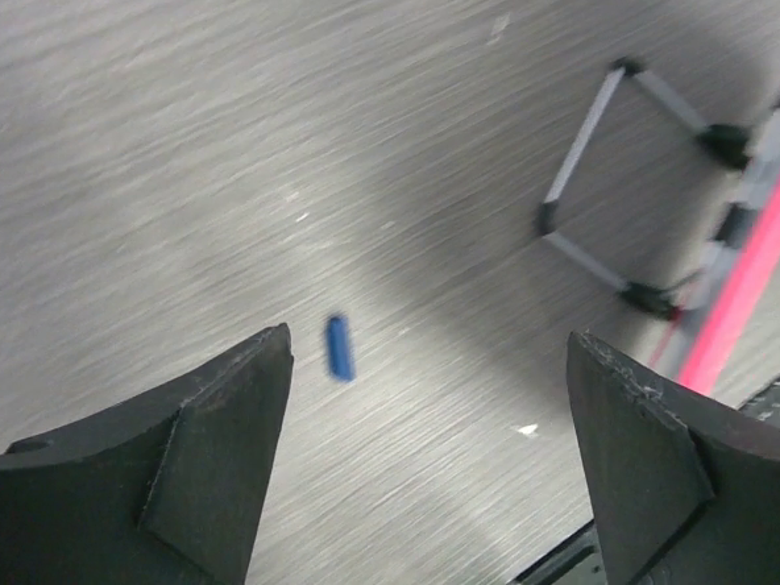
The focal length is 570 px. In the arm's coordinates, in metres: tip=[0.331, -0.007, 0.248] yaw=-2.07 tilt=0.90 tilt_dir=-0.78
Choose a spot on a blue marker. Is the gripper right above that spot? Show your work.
Blue marker: at (340, 360)
Going straight down, the gripper lands at: (312, 291)
Offset right in the picture ≈ 0.018 m
Offset up in the picture ≈ -0.045 m
Picture right, in the arm's axes = (cos(yaw), sin(yaw)) = (cos(-2.07), sin(-2.07)) = (-0.479, -0.878)
Picture up, in the arm's axes = (-sin(yaw), cos(yaw)) = (0.878, -0.479)
Move = offset right · picture right + offset up · picture up = 0.018 · (-0.479, -0.878) + (-0.045) · (0.878, -0.479) = (-0.048, 0.006) m
Goal = tip + move = (0.331, -0.007) + (-0.048, 0.006) = (0.283, -0.001) m
Distance to move = √((-0.048)² + 0.006²) = 0.048 m
Lined up (within 0.02 m)? 0.048 ≥ 0.02, so no
